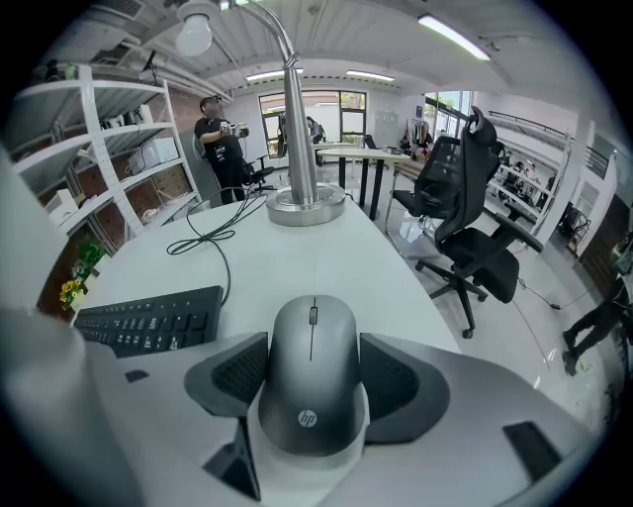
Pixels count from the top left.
Prompt: the camera and the spot at (385, 193) more than 200 in apart?
Response: no

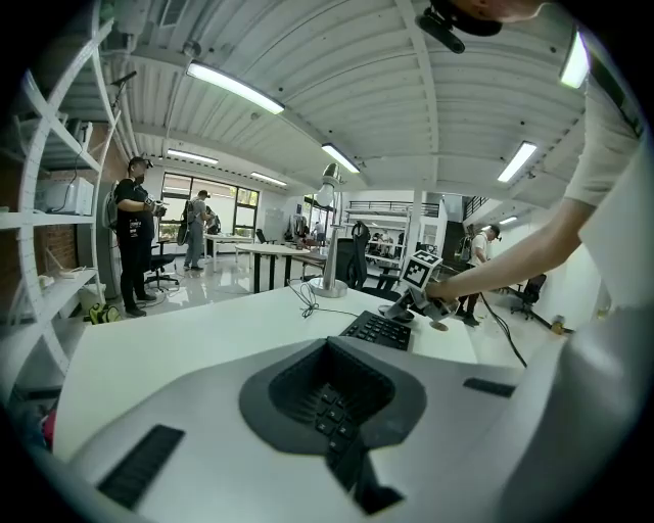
Prompt: the camera and the spot at (333, 131) more than 40 in apart?
Response: yes

